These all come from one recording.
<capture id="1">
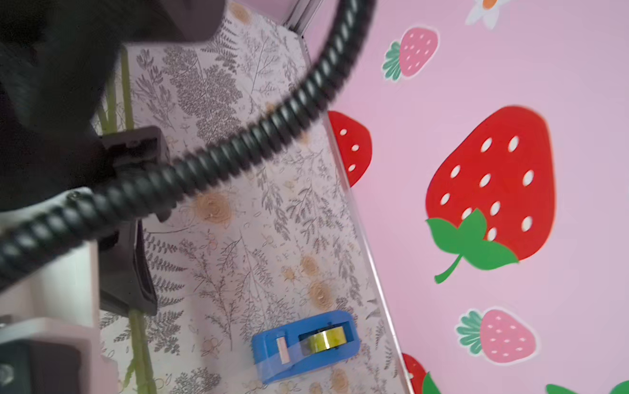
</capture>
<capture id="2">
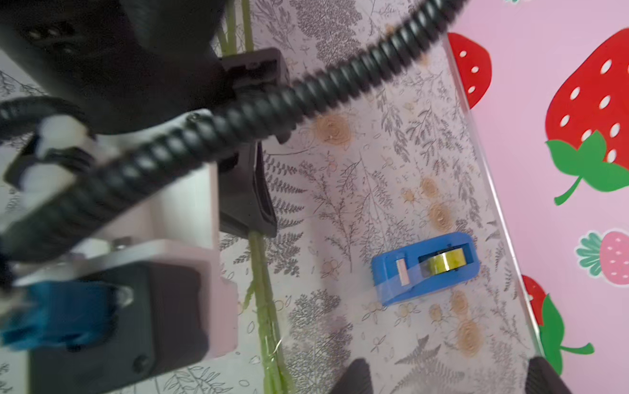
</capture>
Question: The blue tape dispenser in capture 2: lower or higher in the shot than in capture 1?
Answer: higher

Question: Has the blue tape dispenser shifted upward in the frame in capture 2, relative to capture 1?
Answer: yes

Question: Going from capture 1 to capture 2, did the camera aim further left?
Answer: yes

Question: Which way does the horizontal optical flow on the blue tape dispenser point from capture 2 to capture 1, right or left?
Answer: left

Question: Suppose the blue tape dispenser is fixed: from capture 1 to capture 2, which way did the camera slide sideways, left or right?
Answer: left

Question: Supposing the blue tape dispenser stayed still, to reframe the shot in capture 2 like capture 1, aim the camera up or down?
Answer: up

